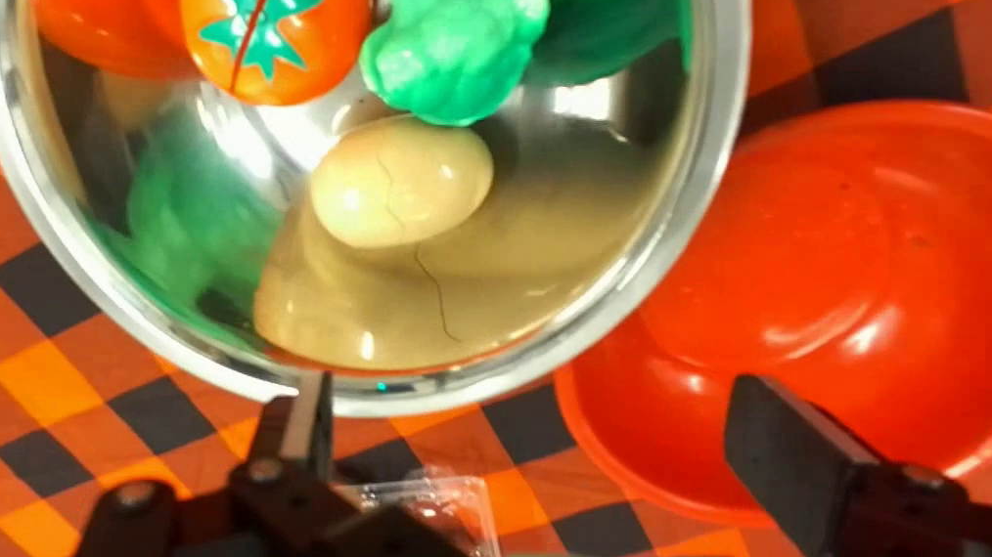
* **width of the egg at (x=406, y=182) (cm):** 4.3
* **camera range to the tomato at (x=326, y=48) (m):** 0.221
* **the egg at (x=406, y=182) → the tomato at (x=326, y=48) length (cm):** 4.8
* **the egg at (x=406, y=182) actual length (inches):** 2.5
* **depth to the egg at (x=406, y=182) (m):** 0.236
